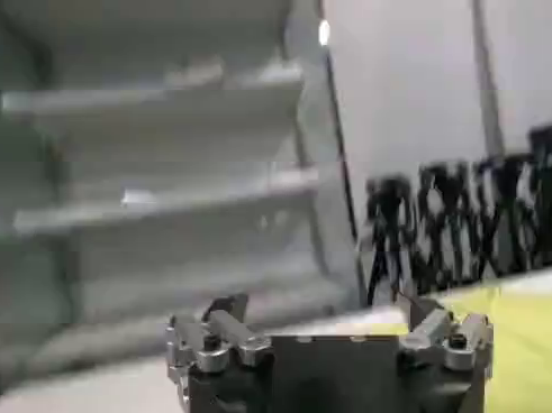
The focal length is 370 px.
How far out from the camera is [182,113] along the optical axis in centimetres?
108.3

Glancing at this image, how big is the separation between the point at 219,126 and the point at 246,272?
43.5 centimetres

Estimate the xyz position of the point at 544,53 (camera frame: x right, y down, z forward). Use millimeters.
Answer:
(1376, -787, 1806)

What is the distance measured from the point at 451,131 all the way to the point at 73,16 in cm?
158.0

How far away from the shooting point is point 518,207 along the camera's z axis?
55.28 inches

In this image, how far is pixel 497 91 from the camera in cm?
178.9

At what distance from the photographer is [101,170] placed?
1037 mm

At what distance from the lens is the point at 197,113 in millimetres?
1083

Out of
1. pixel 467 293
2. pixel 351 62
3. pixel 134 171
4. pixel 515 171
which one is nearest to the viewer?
pixel 467 293

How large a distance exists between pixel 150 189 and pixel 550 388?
3.210 ft

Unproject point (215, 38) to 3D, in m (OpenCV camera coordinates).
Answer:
(-0.178, -0.496, 1.114)

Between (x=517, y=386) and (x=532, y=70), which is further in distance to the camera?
(x=532, y=70)

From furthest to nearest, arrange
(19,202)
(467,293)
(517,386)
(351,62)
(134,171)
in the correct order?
(351,62) → (134,171) → (19,202) → (467,293) → (517,386)

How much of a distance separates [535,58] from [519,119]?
0.32 meters

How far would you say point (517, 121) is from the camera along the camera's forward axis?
180.1cm

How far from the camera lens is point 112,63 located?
3.647 ft

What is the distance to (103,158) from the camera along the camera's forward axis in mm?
1036

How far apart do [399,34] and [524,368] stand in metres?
1.71

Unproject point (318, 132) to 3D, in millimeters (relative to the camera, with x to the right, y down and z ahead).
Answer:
(129, -220, 1110)

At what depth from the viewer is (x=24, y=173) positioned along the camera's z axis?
0.97 meters

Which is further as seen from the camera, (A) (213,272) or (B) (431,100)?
(B) (431,100)

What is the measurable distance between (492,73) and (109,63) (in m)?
1.72
